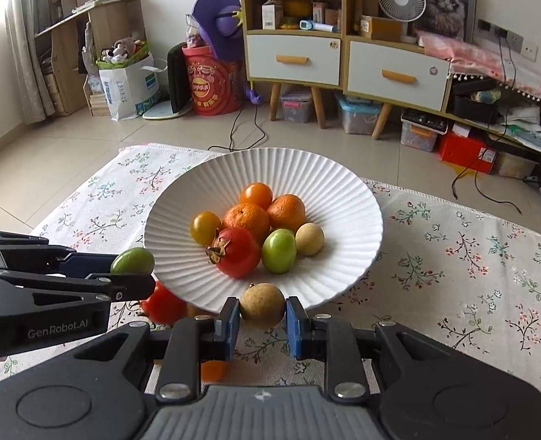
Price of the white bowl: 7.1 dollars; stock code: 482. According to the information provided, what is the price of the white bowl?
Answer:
The price of the white bowl is 7.1 dollars.
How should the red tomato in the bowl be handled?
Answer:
It should be held gently, without squeezing, so that it is not bruised or crushed.
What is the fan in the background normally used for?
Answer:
It is normally used to circulate air and keep people cool.
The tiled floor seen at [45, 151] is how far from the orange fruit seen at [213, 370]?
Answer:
About 176.0 centimeters, straight-line.
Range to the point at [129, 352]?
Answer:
Looks like 6.6 centimeters.
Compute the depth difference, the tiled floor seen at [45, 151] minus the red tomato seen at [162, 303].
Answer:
About 109.9 centimeters further away.
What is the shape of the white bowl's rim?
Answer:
Round
